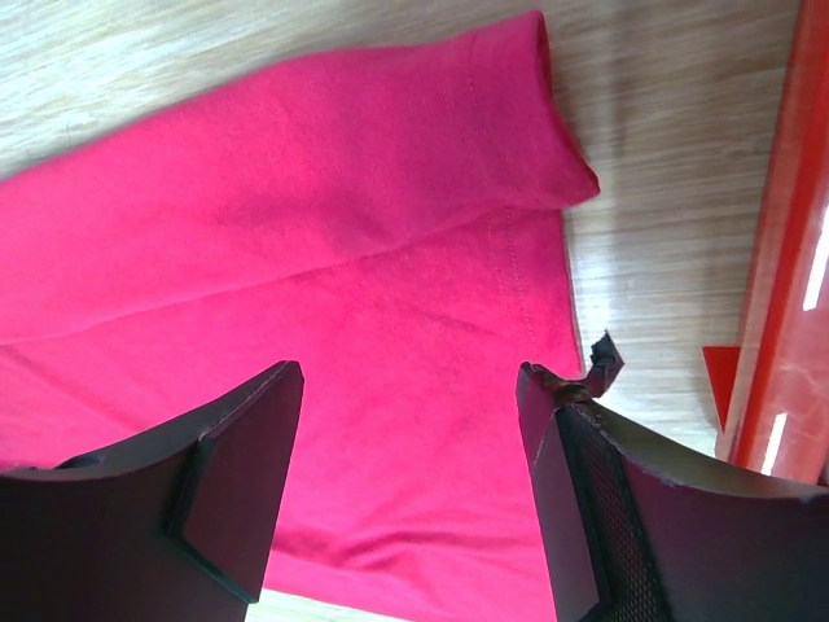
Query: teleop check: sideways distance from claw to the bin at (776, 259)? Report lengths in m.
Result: right by 0.058
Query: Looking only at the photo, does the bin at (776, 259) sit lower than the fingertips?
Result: no
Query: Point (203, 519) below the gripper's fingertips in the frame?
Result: yes
